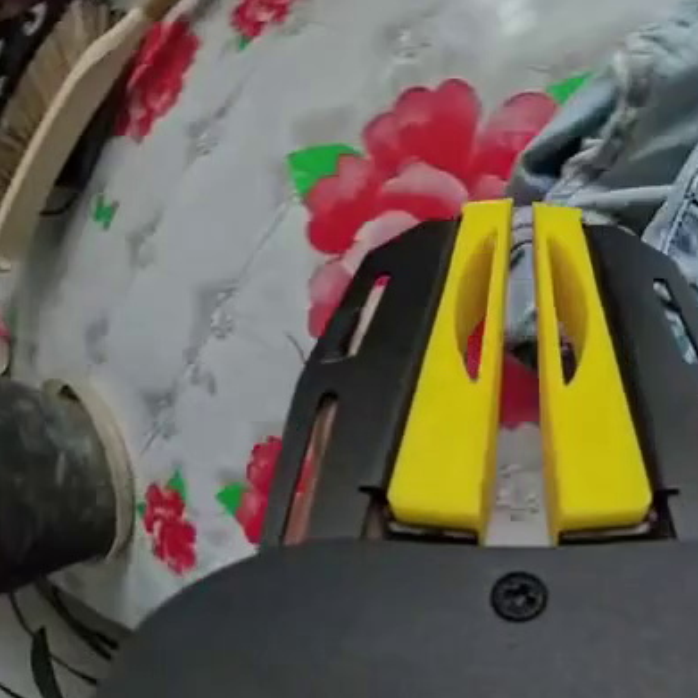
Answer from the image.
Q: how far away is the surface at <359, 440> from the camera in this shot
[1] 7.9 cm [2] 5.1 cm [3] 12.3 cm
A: [1]
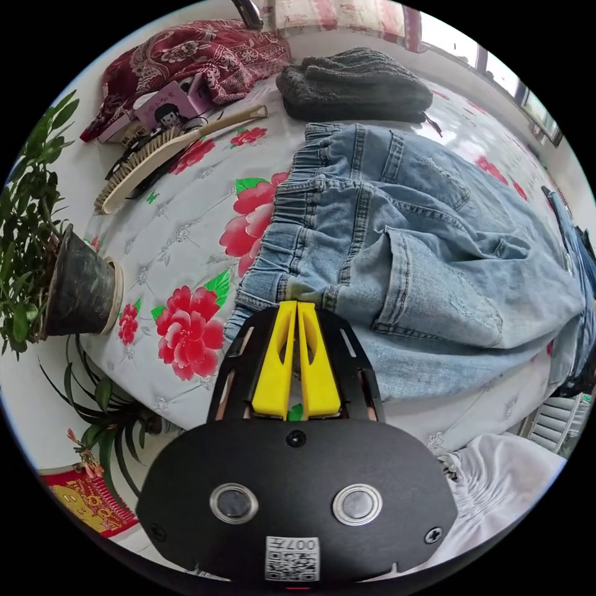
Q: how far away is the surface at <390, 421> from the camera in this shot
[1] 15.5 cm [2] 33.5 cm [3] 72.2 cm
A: [1]
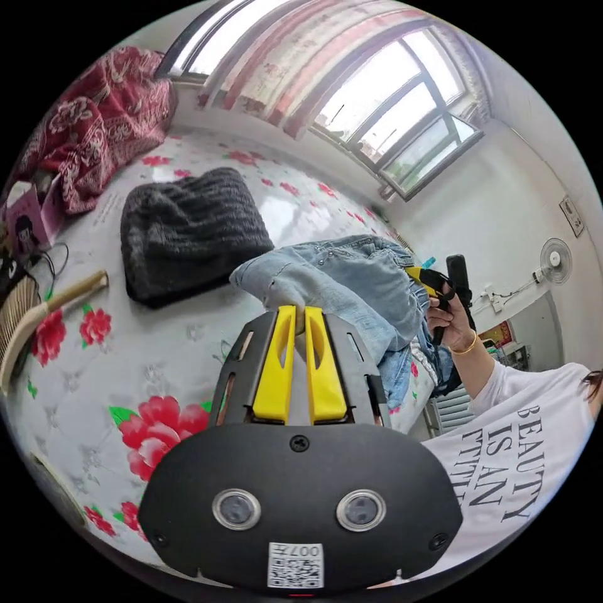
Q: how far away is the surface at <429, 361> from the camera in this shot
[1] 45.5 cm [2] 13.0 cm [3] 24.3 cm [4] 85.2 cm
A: [4]
